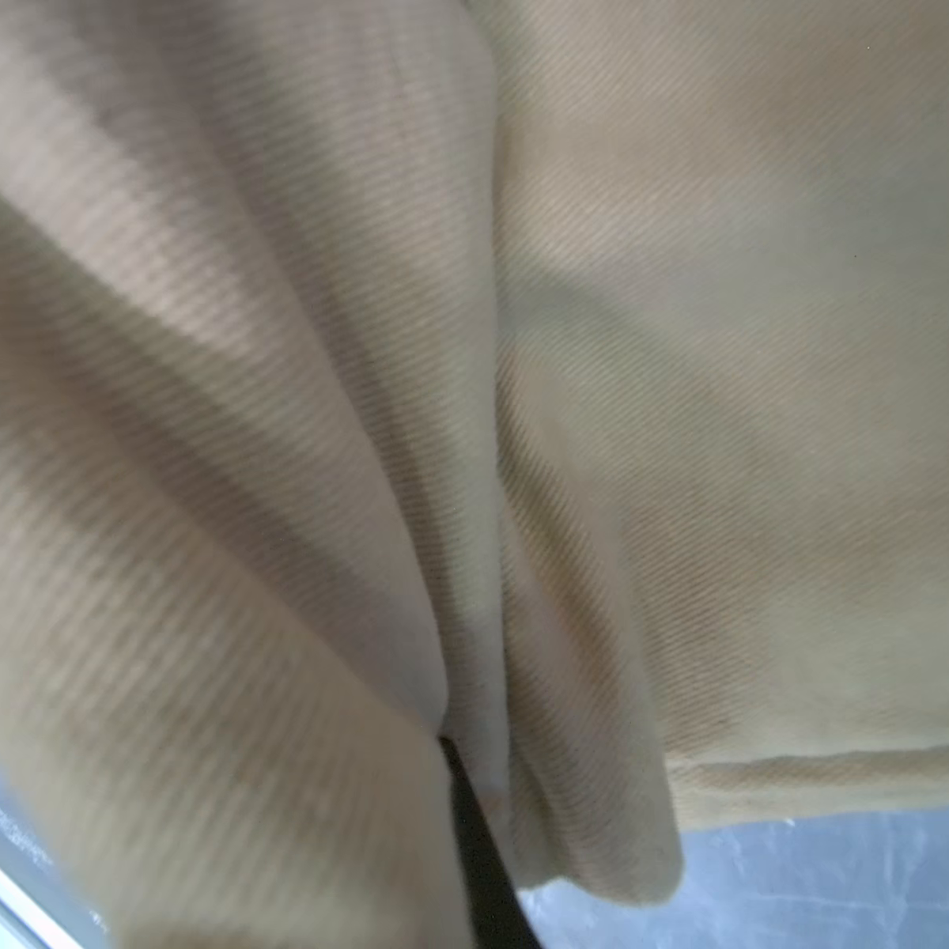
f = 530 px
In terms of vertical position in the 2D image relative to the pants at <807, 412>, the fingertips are further down.
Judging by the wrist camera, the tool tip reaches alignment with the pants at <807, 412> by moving up.
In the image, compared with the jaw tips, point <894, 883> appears lower.
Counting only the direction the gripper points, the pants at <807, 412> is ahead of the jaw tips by 3.3 cm.
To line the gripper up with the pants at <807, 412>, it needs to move 7.7 cm to the right.
